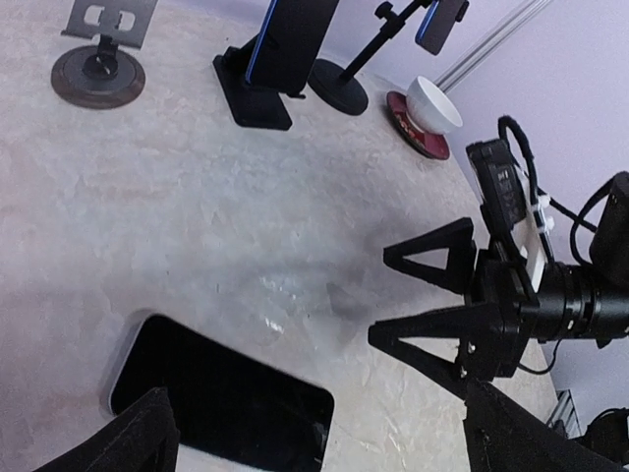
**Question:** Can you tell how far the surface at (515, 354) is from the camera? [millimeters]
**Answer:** 176 millimeters

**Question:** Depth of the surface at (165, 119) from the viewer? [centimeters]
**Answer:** 28.3 centimeters

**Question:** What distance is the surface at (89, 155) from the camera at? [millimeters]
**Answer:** 222 millimeters

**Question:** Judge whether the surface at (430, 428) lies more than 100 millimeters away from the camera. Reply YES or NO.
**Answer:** YES

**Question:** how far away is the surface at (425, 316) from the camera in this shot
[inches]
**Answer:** 7.4 inches

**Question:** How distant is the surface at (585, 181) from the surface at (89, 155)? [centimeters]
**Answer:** 74.8 centimeters

